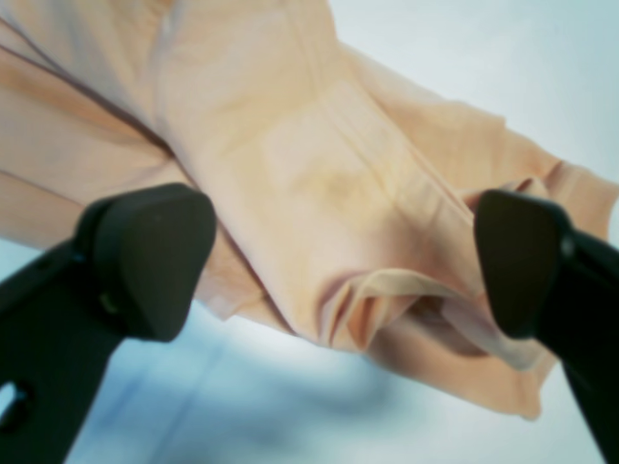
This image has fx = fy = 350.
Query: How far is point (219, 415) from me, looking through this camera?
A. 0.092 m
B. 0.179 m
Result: B.
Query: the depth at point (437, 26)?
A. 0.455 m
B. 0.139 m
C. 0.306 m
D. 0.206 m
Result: D.
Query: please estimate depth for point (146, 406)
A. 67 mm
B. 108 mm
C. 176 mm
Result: C.
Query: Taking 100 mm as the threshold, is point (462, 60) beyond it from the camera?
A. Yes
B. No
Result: A.
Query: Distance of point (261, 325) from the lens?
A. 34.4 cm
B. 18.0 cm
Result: B.
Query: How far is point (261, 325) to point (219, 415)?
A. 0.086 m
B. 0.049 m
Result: B.
